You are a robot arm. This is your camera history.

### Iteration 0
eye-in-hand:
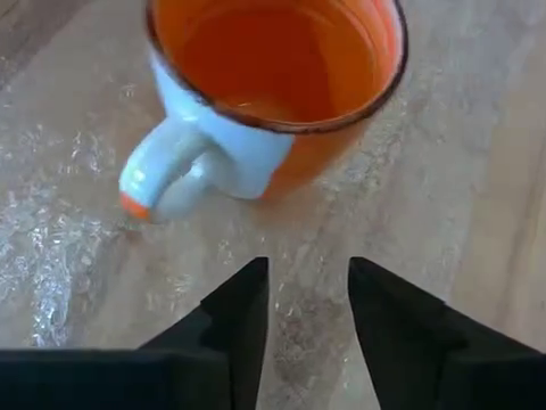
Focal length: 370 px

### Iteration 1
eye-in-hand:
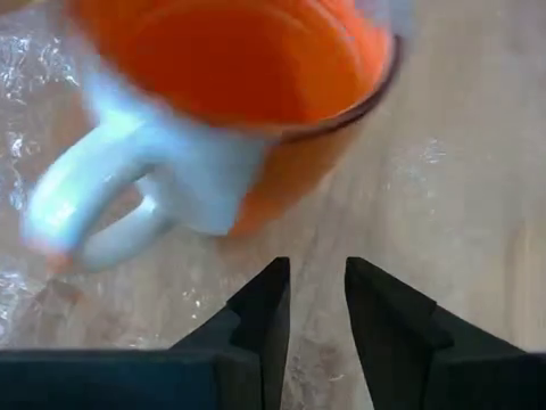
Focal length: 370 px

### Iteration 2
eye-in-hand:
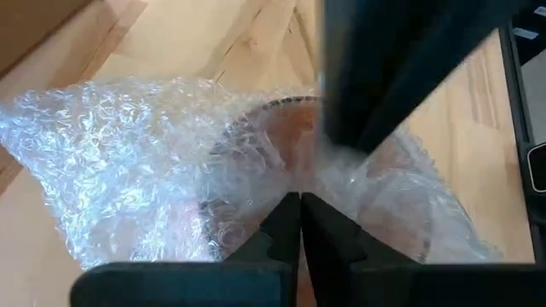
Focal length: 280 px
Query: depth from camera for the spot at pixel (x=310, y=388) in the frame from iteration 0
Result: ~7.3 inches.
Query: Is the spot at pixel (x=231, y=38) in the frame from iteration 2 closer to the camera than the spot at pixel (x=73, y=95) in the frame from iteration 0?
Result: No.
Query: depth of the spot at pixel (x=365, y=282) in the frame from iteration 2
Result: ~1.9 inches.
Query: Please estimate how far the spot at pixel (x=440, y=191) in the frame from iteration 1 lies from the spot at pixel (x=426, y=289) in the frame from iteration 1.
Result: ~2.6 inches.
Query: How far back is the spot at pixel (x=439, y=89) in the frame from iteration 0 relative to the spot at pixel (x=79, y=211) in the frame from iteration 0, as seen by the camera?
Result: ~2.9 inches.
